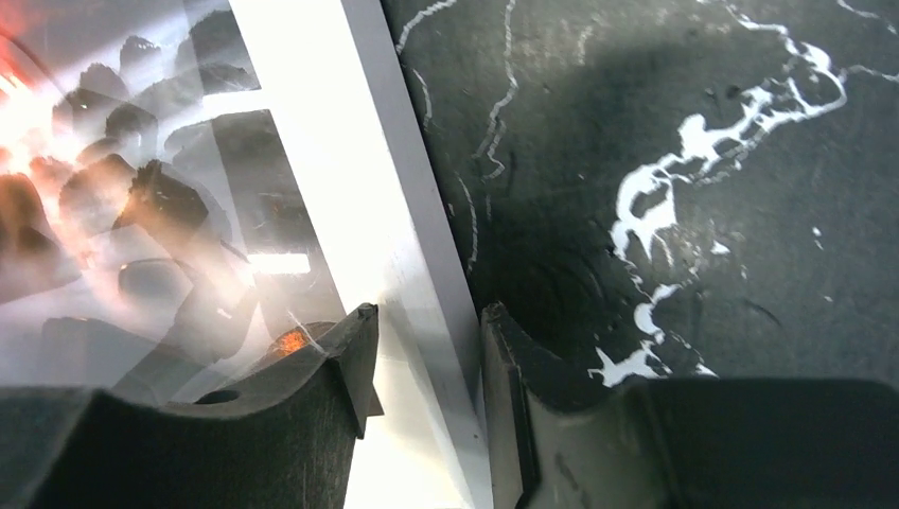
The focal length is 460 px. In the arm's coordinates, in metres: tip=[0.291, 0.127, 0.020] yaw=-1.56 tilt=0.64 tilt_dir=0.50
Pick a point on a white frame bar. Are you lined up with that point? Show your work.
White frame bar: at (335, 90)
Spot straight below the gripper: (426, 313)
Gap right in the picture ≈ -0.023 m
Gap up in the picture ≈ 0.068 m
Picture right, in the arm's axes = (cos(yaw), sin(yaw)) = (cos(-1.56), sin(-1.56)) = (0.011, -1.000)
Picture up, in the arm's axes = (-sin(yaw), cos(yaw)) = (1.000, 0.011)
Move = gap right × picture right + gap up × picture up = -0.023 × (0.011, -1.000) + 0.068 × (1.000, 0.011) = (0.068, 0.024) m
Goal = tip + move = (0.291, 0.127) + (0.068, 0.024) = (0.359, 0.151) m
Distance to move = √(0.068² + 0.024²) = 0.072 m
Lined up (within 0.02 m)? 0.072 ≥ 0.02, so no
